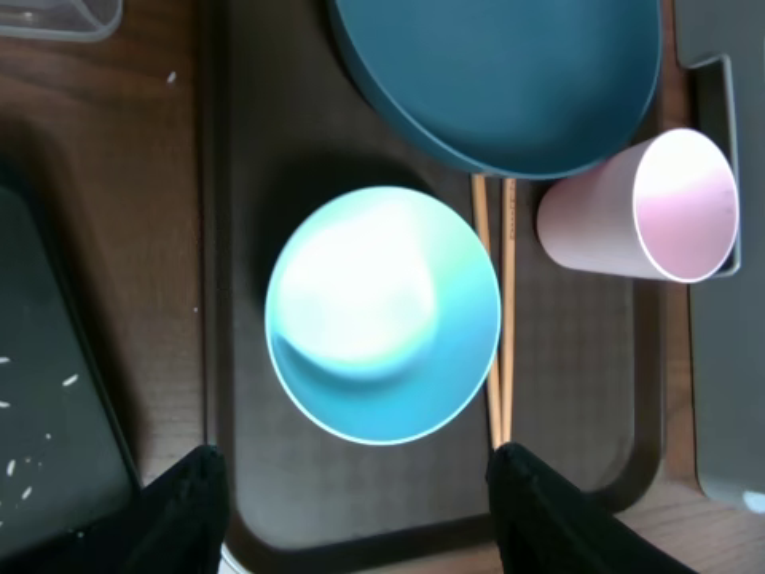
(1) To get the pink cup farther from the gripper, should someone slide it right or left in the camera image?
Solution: right
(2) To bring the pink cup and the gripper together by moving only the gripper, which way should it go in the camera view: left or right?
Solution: right
